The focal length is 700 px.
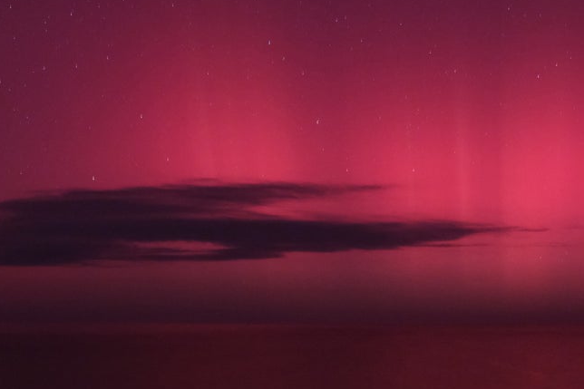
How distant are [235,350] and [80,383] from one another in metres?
26.6

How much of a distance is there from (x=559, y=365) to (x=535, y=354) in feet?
36.1

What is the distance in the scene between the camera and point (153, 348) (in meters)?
75.8

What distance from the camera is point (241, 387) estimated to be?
1648 inches

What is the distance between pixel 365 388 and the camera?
134ft

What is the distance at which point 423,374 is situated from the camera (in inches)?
1831

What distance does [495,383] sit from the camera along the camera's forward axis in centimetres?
4188

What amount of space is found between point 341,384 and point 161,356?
86.6 ft

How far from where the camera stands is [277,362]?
56.2 metres

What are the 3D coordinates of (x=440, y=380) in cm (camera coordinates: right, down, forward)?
(948, 1197, 4366)

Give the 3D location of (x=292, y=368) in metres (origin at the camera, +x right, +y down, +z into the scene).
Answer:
(0.10, 12.93, 51.48)

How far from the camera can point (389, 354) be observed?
63662 millimetres

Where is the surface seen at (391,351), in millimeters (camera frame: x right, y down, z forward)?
(9875, 15675, 68261)

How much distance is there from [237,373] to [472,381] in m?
16.5

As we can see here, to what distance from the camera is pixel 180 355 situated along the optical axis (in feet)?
213

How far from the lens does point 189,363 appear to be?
188 ft
